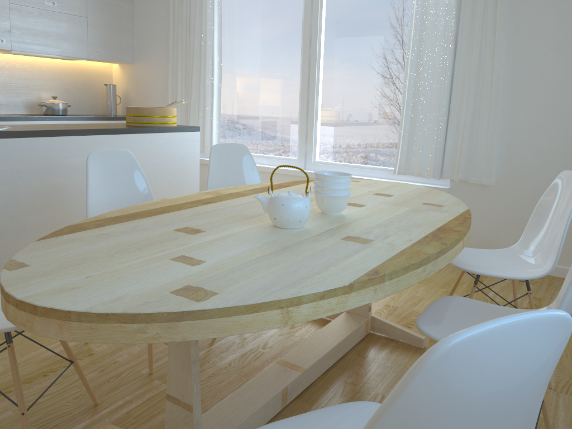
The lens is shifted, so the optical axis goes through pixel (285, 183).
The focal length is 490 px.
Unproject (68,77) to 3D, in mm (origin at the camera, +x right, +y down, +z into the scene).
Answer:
(-2404, -1167, 5477)

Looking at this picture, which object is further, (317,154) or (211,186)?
(317,154)

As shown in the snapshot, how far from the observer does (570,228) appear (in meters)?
3.45

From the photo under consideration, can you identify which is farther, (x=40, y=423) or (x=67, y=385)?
(x=67, y=385)

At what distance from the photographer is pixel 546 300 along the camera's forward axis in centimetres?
307

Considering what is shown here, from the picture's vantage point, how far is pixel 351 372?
2.15 metres

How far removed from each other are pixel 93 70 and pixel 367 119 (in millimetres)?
3353

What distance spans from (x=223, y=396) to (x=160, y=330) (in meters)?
1.10

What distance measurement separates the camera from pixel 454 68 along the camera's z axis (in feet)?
12.2

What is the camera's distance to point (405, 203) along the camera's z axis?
221cm

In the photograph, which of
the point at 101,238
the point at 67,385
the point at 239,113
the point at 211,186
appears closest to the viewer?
the point at 101,238

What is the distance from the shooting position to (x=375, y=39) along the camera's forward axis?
418 cm

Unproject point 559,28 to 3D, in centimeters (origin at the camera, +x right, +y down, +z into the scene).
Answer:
(186, -105, 335)

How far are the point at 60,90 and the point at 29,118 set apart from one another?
94cm

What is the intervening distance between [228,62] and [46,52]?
69.6 inches

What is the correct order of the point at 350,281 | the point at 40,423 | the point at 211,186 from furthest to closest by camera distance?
the point at 211,186 > the point at 40,423 > the point at 350,281

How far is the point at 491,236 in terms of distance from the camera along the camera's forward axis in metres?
3.75

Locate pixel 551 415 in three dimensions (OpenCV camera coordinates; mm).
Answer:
(1016, 890, 1896)

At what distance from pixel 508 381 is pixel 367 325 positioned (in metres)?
1.93

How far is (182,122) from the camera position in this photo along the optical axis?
5.27m

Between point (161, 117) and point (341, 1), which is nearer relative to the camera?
point (161, 117)

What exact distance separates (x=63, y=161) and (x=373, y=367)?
2.09m

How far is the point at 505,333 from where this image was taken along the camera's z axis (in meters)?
0.58
